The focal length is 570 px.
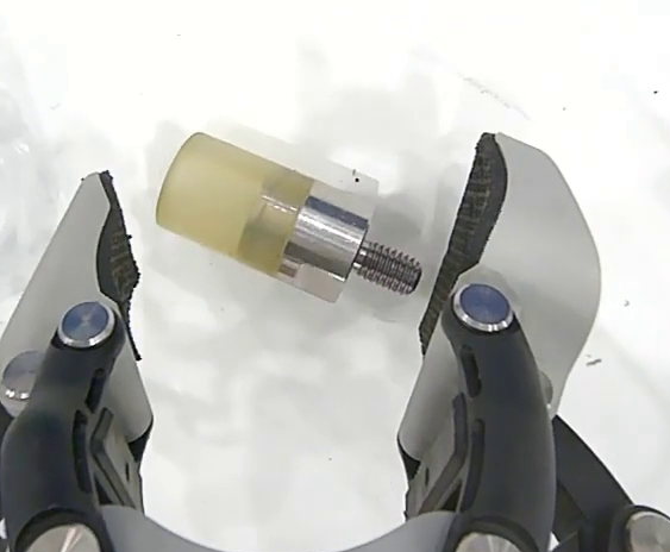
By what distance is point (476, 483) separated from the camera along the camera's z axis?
2.74 inches

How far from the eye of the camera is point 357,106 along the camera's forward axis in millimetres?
124

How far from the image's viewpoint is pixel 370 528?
16.4cm

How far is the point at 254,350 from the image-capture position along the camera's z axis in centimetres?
15.1

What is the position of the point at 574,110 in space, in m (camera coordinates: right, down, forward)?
(0.050, -0.035, 0.118)

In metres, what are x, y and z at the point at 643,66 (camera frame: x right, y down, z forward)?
(0.064, -0.043, 0.113)

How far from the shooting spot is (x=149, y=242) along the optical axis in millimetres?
145

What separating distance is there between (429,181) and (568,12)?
46 mm

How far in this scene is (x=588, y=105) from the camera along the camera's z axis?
11.7 cm

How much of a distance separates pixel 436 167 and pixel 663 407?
0.255 ft

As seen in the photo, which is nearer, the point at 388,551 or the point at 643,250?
the point at 388,551

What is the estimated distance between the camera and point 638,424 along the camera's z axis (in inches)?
5.51

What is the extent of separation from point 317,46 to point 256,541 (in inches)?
5.43

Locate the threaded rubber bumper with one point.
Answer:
(271, 226)

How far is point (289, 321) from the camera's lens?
146 mm

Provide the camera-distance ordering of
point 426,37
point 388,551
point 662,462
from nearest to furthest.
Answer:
point 388,551
point 426,37
point 662,462

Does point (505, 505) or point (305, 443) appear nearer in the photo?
point (505, 505)

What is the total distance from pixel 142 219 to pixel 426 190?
72mm
